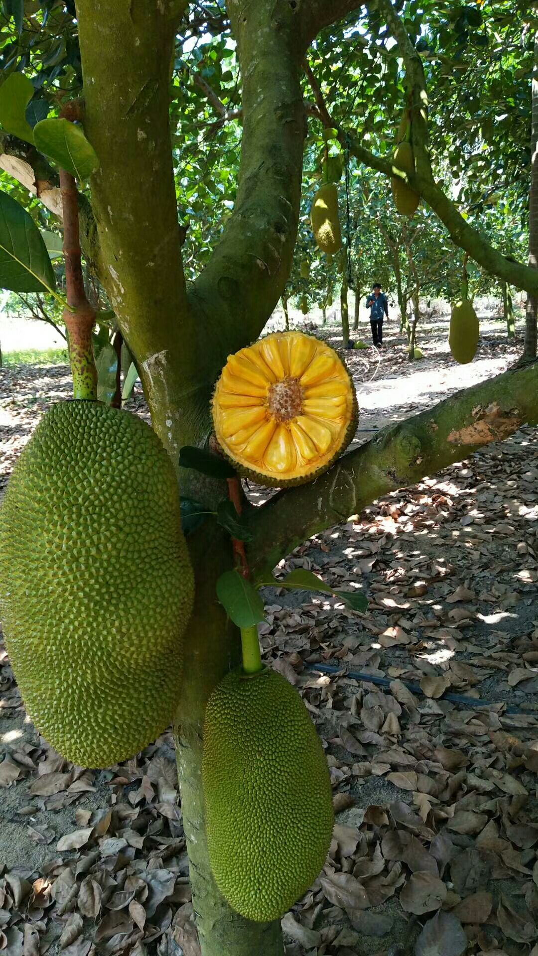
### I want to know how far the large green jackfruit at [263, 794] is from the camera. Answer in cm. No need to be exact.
Approximately 108 cm.

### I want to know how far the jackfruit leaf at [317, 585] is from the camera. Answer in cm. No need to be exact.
Approximately 113 cm.

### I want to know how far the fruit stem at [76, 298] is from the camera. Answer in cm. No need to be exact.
Approximately 94 cm.

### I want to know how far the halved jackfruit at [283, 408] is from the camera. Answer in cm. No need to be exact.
Approximately 103 cm.

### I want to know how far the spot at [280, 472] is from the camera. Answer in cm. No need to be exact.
Approximately 102 cm.

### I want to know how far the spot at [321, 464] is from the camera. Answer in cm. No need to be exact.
Approximately 101 cm.

